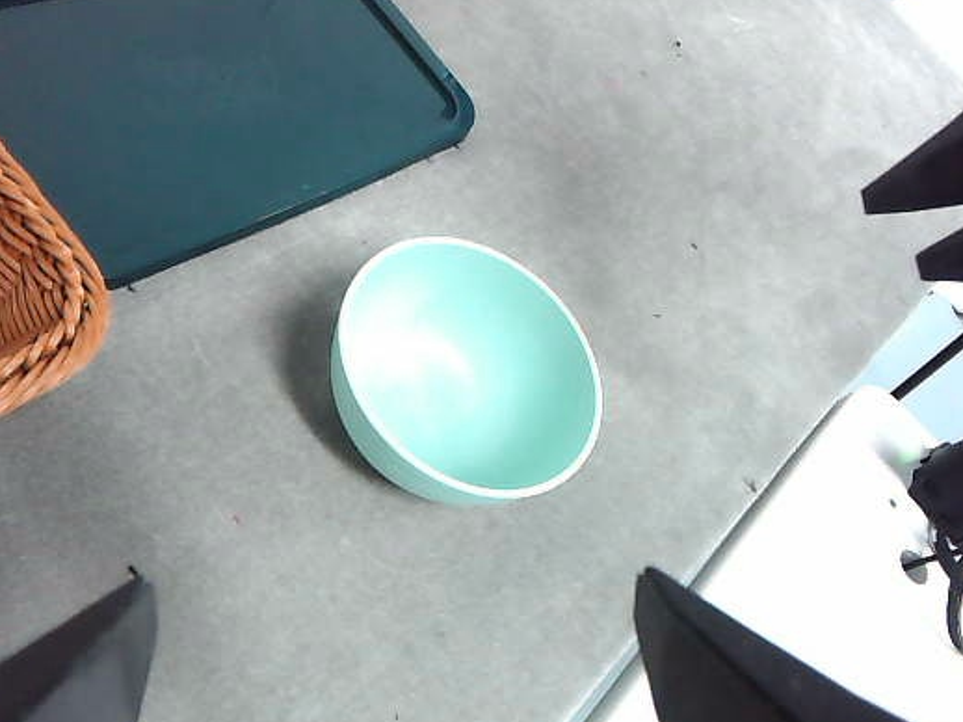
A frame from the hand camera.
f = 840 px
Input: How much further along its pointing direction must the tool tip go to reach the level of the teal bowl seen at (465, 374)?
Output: 28.6 cm or so.
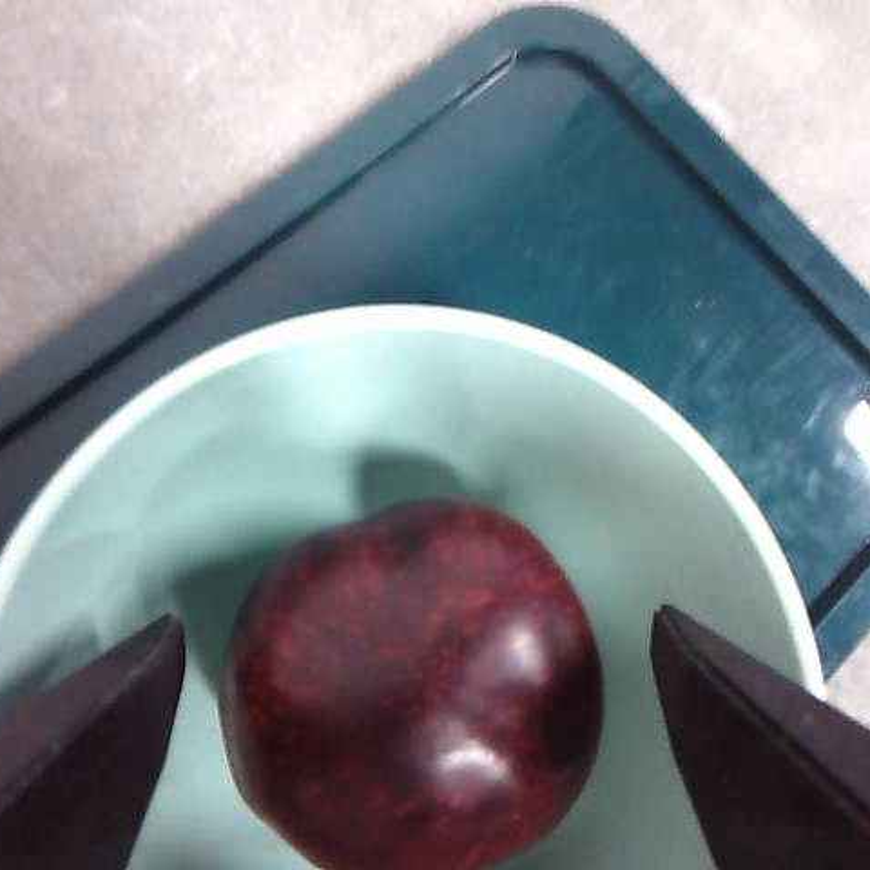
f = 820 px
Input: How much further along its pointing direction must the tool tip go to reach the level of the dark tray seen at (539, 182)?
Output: 10.3 cm or so.
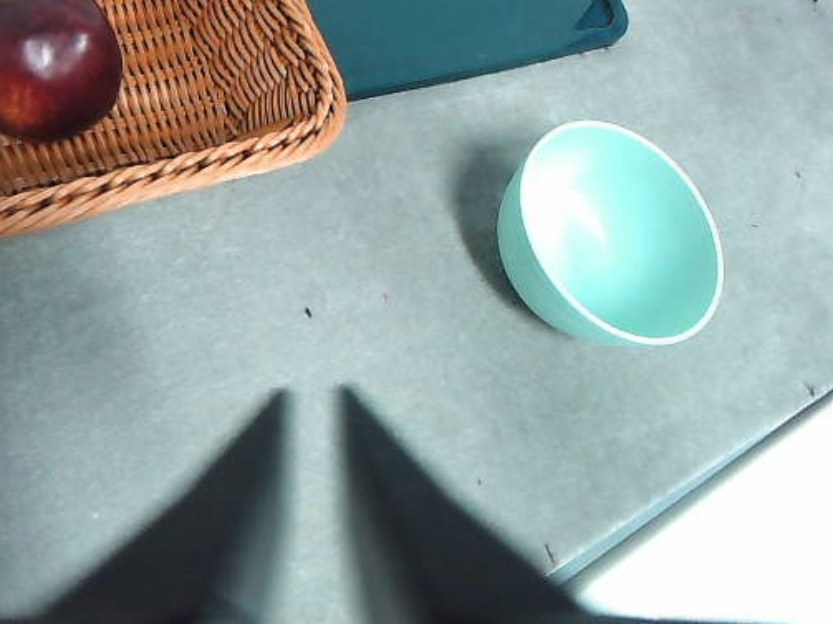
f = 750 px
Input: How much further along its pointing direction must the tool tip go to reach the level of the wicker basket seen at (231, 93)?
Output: 27.1 cm or so.
